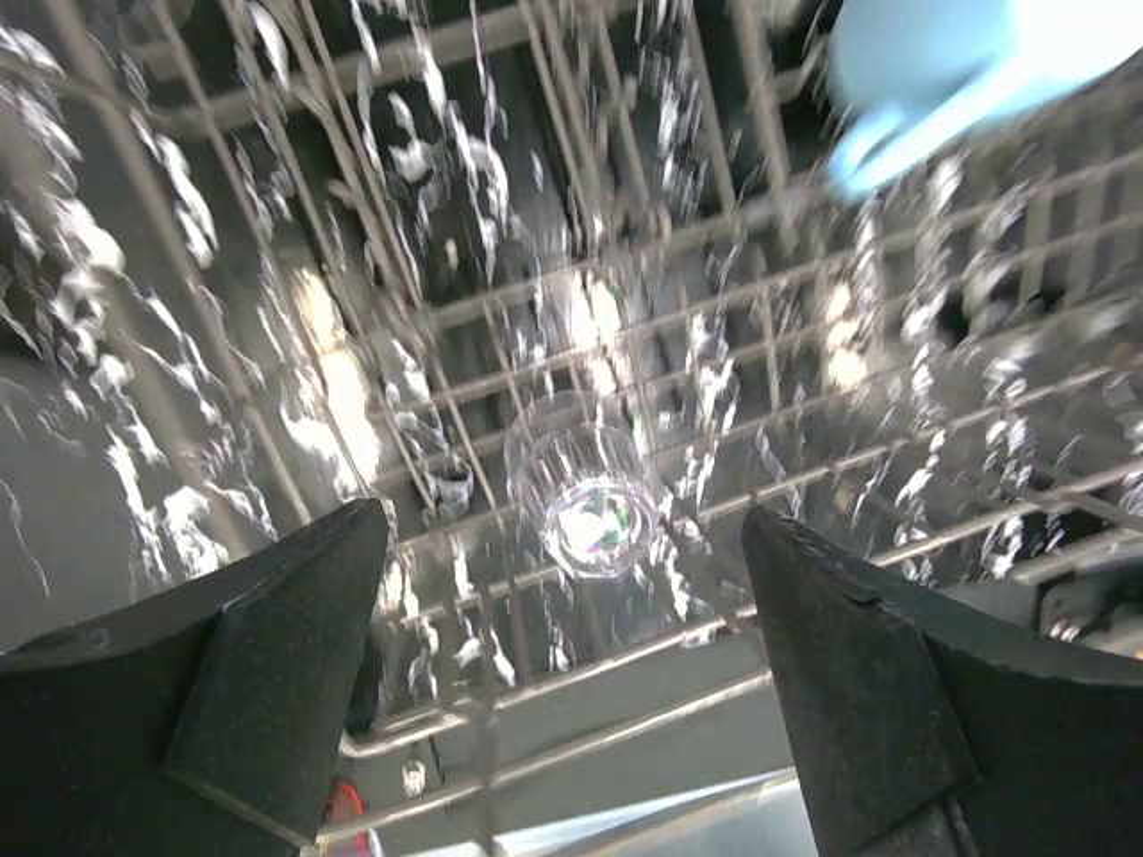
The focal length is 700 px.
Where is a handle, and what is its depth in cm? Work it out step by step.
Pixel: (890, 141)
Edge pixels: (827, 180), (1015, 62)
Size in pixels = √((1015 − 827)² + (180 − 62)²) = 222 px
True size ≈ 8.4 cm
Distance = focal length × true size ÷ size in pixels = 700 × 8.4 ÷ 222 = 26.5 cm
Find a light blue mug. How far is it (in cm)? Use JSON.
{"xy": [926, 72], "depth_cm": 26.1}
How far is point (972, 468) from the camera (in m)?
0.432
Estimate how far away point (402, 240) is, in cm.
34.8
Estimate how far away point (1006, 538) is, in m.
0.451
